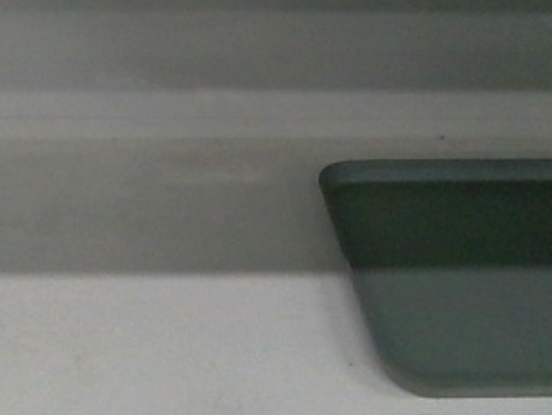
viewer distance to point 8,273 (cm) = 51.1
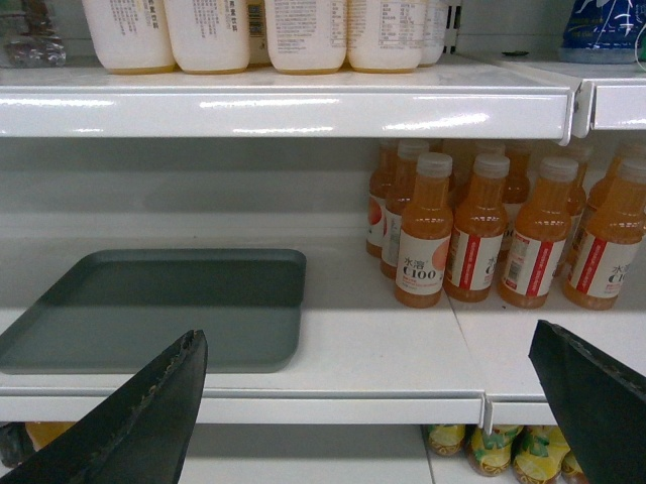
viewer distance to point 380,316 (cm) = 51.7
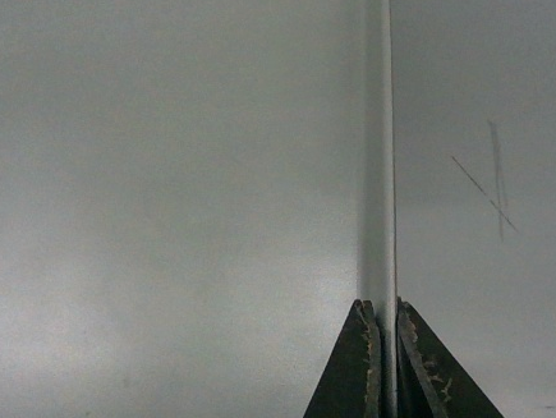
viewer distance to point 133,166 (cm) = 14.3
